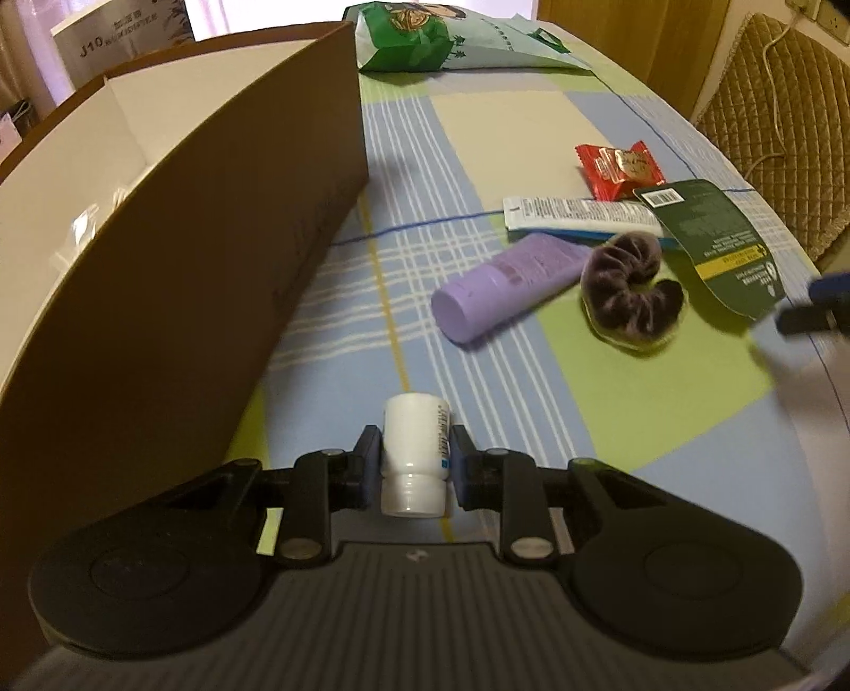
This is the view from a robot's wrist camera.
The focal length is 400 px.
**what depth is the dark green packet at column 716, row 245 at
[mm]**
192 mm

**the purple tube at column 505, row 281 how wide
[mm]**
34 mm

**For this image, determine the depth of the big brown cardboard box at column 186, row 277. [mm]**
119 mm

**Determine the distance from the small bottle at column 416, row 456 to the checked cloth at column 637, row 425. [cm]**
11.4 cm

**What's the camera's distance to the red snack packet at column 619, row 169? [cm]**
23.9 cm

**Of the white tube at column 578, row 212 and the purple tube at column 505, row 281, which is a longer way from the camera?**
the white tube

